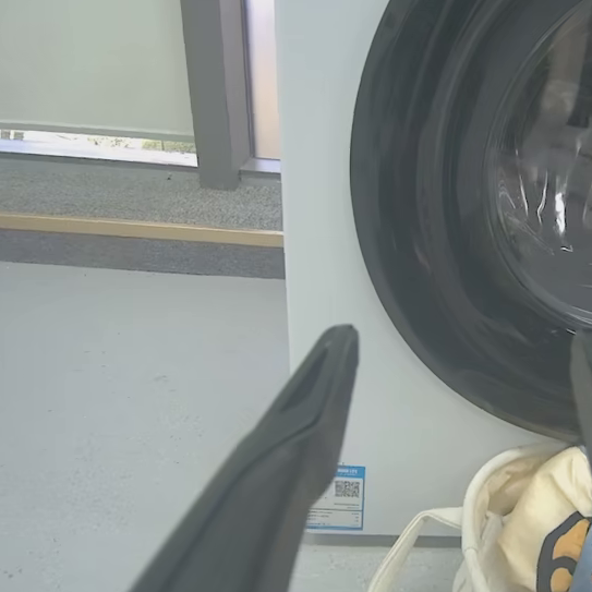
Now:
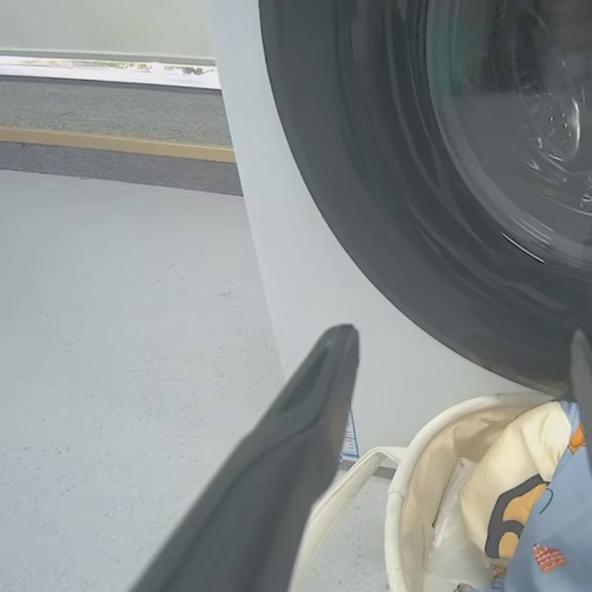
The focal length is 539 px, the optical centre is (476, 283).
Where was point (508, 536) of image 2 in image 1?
[559, 572]
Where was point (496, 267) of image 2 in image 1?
[530, 337]
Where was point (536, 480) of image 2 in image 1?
[576, 517]
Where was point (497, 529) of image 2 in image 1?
[547, 567]
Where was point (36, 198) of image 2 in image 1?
out of view
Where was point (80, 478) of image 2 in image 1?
out of view
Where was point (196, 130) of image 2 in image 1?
[92, 203]
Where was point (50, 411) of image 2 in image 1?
out of view
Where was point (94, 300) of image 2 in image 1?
[1, 399]
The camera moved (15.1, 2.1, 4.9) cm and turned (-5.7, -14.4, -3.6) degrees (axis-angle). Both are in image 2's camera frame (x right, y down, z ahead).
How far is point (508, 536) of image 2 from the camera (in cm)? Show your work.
Same point in image 1: (559, 572)
Lens distortion: small
With the camera's turn undone = (559, 572) rotated by (5.7, 14.4, 3.6) degrees = (681, 532)
Shift in x = 681 - 508 = 173 px
Pixels from centre = 681 - 476 = 205 px
Depth = (focal length * move right - pixels from centre * move ahead) / shift = (539 * 15.1 - 205 * 4.9) / 173 = (8138.9 - 1004.5) / 173 = 7134.4 / 173 = 41.2 cm
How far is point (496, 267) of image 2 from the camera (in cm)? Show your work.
Same point in image 1: (530, 337)
Lens distortion: small
With the camera's turn undone = (530, 337) rotated by (5.7, 14.4, 3.6) degrees = (671, 292)
Shift in x = 671 - 496 = 175 px
Pixels from centre = 671 - 476 = 195 px
Depth = (focal length * move right - pixels from centre * move ahead) / shift = (539 * 15.1 - 195 * 4.9) / 175 = (8138.9 - 955.5) / 175 = 7183.4 / 175 = 41.0 cm
